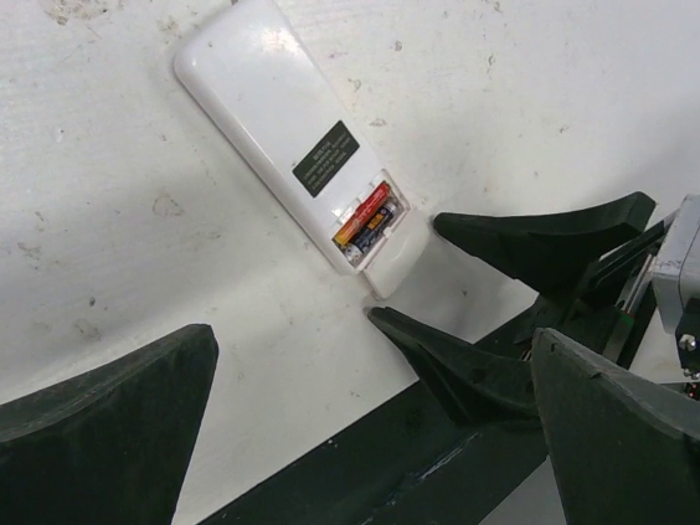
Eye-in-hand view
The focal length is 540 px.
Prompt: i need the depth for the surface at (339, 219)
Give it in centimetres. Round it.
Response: 27 centimetres, roughly.

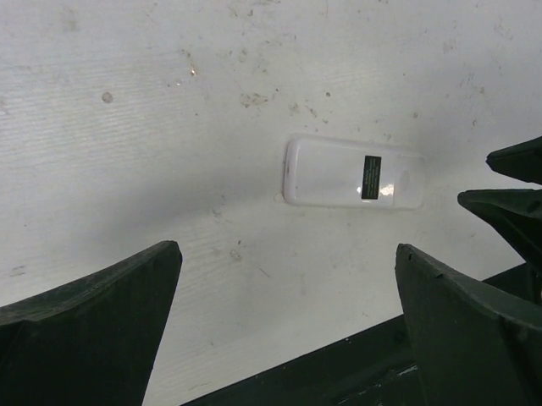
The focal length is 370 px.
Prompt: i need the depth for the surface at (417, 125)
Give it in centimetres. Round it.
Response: 34 centimetres, roughly.

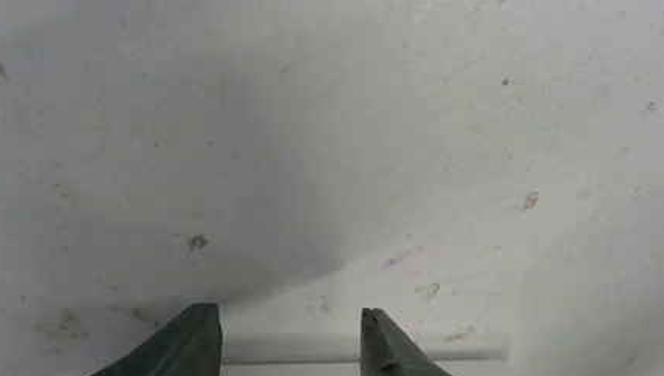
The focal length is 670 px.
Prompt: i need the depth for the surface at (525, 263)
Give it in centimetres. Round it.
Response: 20 centimetres, roughly.

